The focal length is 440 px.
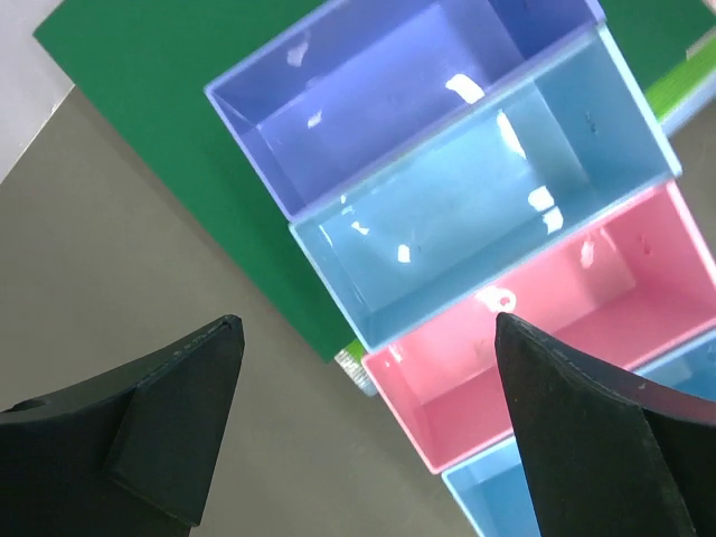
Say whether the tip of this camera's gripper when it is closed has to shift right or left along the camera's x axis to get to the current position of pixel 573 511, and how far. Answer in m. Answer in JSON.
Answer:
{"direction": "right", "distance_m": 0.044}

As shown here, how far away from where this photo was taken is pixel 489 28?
0.256m

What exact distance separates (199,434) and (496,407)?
179mm

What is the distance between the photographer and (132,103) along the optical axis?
0.272 meters

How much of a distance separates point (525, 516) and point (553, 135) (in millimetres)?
228

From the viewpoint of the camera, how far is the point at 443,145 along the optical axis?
263mm

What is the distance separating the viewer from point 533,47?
0.242m

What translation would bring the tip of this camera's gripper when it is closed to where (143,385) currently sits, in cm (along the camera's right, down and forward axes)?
(-4.5, 0.4, -6.2)

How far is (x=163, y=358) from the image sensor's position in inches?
4.08

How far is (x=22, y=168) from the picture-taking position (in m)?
0.361

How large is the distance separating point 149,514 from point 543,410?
0.092m

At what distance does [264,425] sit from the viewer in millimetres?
327

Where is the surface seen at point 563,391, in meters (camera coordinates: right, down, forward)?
(0.044, 0.027, 0.096)

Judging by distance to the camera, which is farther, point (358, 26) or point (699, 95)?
point (699, 95)

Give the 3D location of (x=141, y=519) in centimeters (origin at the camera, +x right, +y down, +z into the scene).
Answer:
(-4.4, 5.0, 8.6)

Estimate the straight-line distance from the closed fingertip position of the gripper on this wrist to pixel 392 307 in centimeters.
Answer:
12.0

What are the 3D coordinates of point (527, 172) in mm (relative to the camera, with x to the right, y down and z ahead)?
(100, -59, 265)

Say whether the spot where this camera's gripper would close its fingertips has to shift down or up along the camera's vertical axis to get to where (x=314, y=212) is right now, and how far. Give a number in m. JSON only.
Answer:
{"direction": "up", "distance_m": 0.046}

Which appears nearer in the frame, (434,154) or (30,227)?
(434,154)

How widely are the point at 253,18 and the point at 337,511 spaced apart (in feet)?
1.111

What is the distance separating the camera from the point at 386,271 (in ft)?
0.902

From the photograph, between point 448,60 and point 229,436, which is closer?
point 448,60

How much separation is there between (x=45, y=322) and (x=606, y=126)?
426mm

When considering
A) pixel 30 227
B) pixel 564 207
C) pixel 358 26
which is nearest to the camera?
pixel 358 26

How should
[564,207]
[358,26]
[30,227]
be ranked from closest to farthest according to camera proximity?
[358,26] → [564,207] → [30,227]

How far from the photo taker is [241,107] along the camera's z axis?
0.764 ft

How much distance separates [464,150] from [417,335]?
0.391 feet
